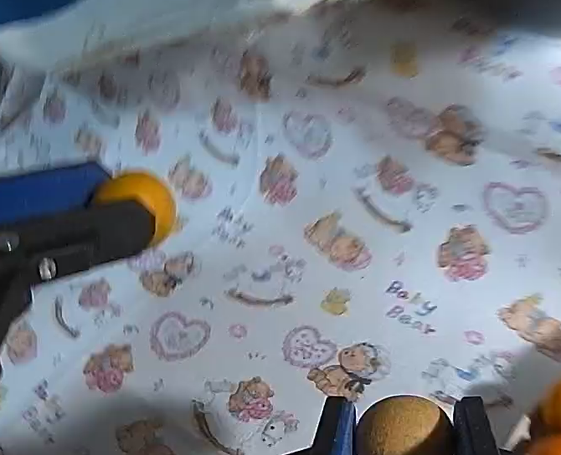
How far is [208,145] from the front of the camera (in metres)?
0.373

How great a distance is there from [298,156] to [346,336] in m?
0.122

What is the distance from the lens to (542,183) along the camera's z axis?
0.230 m

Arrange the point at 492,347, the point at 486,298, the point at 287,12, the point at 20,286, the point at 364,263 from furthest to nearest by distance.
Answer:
the point at 364,263 → the point at 486,298 → the point at 492,347 → the point at 287,12 → the point at 20,286

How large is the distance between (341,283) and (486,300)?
0.084m

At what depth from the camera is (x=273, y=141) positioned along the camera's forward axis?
1.100 ft

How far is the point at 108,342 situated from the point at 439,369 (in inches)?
7.33

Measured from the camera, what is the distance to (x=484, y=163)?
0.806 feet

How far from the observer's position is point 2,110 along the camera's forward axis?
50.1cm

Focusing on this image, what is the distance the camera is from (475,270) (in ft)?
0.904

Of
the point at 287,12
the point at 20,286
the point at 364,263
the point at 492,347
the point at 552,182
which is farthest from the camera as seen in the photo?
the point at 364,263

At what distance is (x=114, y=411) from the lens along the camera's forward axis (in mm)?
249

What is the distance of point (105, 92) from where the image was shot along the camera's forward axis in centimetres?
41.7

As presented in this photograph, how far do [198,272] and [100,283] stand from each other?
0.223 ft

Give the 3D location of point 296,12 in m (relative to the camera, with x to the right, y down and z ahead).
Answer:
(0.002, -0.063, 0.142)

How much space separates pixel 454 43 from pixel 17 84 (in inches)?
17.83

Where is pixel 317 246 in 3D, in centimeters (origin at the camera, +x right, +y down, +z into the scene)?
(2.3, 1.2, 32.0)

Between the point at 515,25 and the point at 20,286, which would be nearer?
the point at 20,286

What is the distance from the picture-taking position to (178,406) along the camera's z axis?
9.72 inches

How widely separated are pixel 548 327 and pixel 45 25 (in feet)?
1.220

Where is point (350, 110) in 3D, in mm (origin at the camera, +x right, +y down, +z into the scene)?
(37, -66, 281)

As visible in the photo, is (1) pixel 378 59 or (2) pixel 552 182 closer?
(2) pixel 552 182

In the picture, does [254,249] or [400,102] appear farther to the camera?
[254,249]
